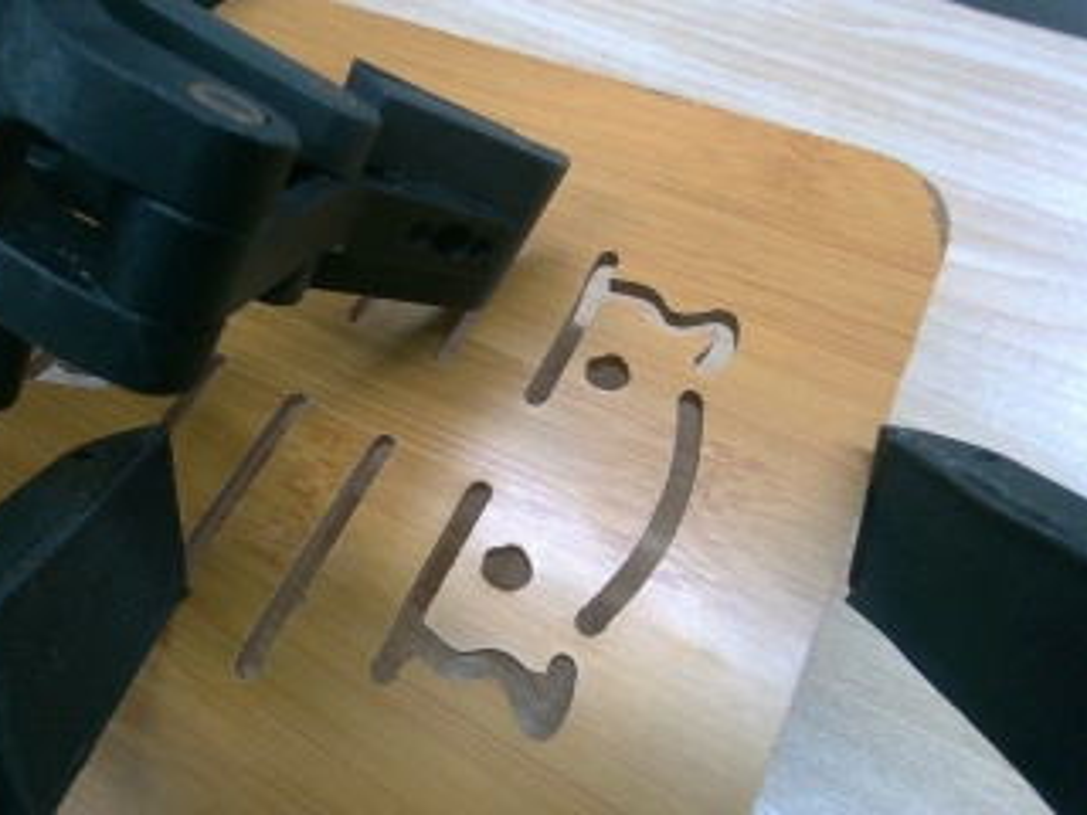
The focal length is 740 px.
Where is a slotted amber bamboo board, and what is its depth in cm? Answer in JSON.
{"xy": [769, 225], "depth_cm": 9.9}
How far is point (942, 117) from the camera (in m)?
0.211
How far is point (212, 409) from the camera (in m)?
0.101
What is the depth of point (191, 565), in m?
0.091
